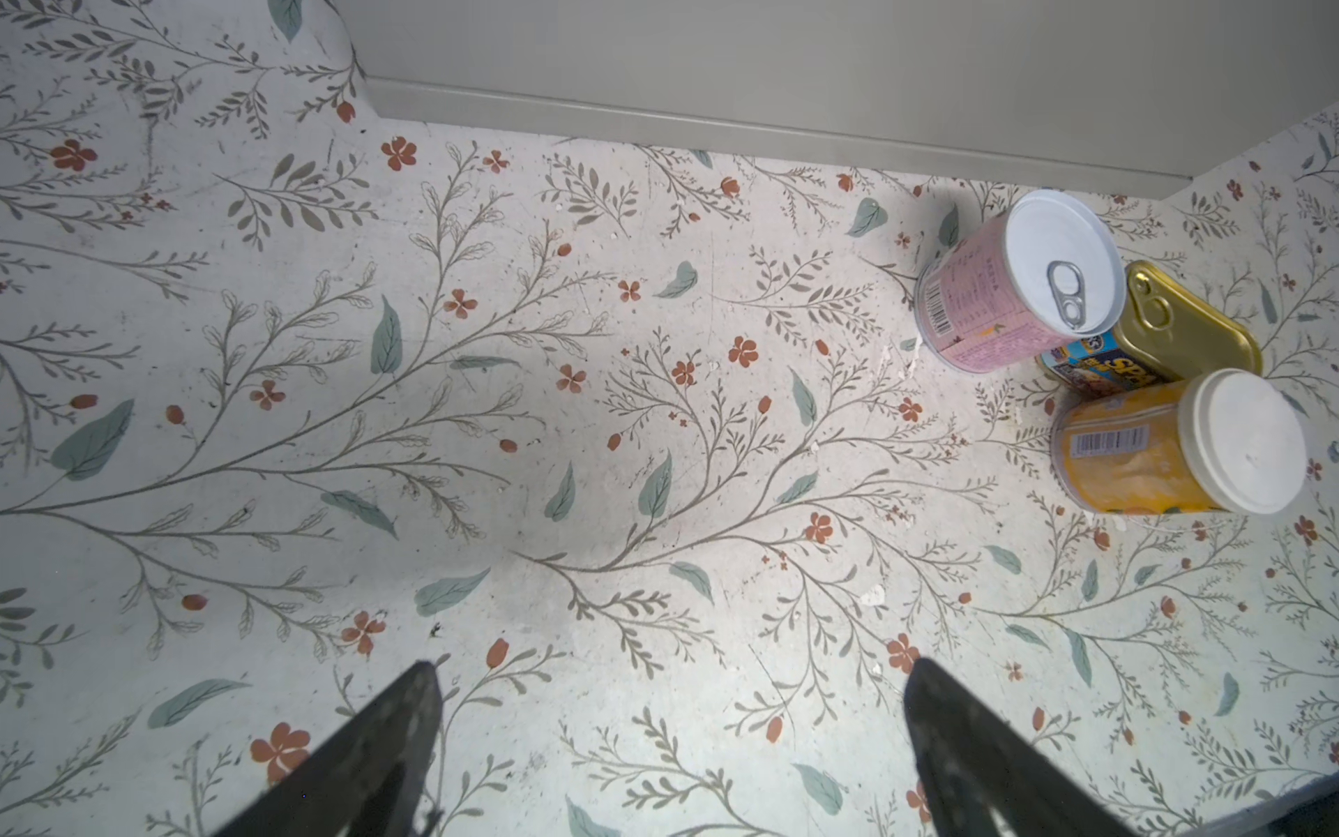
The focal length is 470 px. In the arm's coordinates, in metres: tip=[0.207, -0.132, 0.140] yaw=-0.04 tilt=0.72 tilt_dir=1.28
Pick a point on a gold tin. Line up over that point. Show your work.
Gold tin: pixel (1169, 341)
Spot straight below the gripper: (605, 605)
Offset right in the picture ≈ 0.304 m
Offset up in the picture ≈ 0.126 m
Picture right, in the arm's axes = (cos(yaw), sin(yaw)) = (cos(-0.04), sin(-0.04)) = (0.999, -0.040)
Picture up, in the arm's axes = (-sin(yaw), cos(yaw)) = (0.040, 0.999)
Move = offset right * picture right + offset up * picture up = 0.304 * (0.999, -0.040) + 0.126 * (0.040, 0.999) = (0.309, 0.114) m
Target = tip + move = (0.207, -0.132) + (0.309, 0.114) = (0.516, -0.018) m
Length of the move = sqrt(0.309^2 + 0.114^2) = 0.329 m
Already lined up (within 0.02 m)? 0.329 >= 0.02, so no
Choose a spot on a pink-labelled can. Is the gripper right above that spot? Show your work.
Pink-labelled can: pixel (1025, 289)
Spot straight below the gripper: (605, 605)
Offset right in the picture ≈ 0.193 m
Offset up in the picture ≈ 0.137 m
Picture right, in the arm's axes = (cos(yaw), sin(yaw)) = (cos(-0.04), sin(-0.04)) = (0.999, -0.040)
Picture up, in the arm's axes = (-sin(yaw), cos(yaw)) = (0.040, 0.999)
Move = offset right * picture right + offset up * picture up = 0.193 * (0.999, -0.040) + 0.137 * (0.040, 0.999) = (0.198, 0.129) m
Target = tip + move = (0.207, -0.132) + (0.198, 0.129) = (0.405, -0.003) m
Length of the move = sqrt(0.198^2 + 0.129^2) = 0.236 m
Lined up (within 0.02 m)? 0.236 >= 0.02, so no
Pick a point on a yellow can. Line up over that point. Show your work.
Yellow can: pixel (1188, 446)
Spot straight below the gripper: (605, 605)
Offset right in the picture ≈ 0.268 m
Offset up in the picture ≈ 0.067 m
Picture right, in the arm's axes = (cos(yaw), sin(yaw)) = (cos(-0.04), sin(-0.04)) = (0.999, -0.040)
Picture up, in the arm's axes = (-sin(yaw), cos(yaw)) = (0.040, 0.999)
Move = offset right * picture right + offset up * picture up = 0.268 * (0.999, -0.040) + 0.067 * (0.040, 0.999) = (0.270, 0.056) m
Target = tip + move = (0.207, -0.132) + (0.270, 0.056) = (0.477, -0.076) m
Length of the move = sqrt(0.270^2 + 0.056^2) = 0.276 m
Already lined up (within 0.02 m)? 0.276 >= 0.02, so no
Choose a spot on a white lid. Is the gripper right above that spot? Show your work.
White lid: pixel (1053, 231)
Spot straight below the gripper: (605, 605)
Offset right in the picture ≈ 0.216 m
Offset up in the picture ≈ 0.169 m
Picture right, in the arm's axes = (cos(yaw), sin(yaw)) = (cos(-0.04), sin(-0.04)) = (0.999, -0.040)
Picture up, in the arm's axes = (-sin(yaw), cos(yaw)) = (0.040, 0.999)
Move = offset right * picture right + offset up * picture up = 0.216 * (0.999, -0.040) + 0.169 * (0.040, 0.999) = (0.223, 0.160) m
Target = tip + move = (0.207, -0.132) + (0.223, 0.160) = (0.430, 0.028) m
Length of the move = sqrt(0.223^2 + 0.160^2) = 0.274 m
Lined up (within 0.02 m)? 0.274 >= 0.02, so no
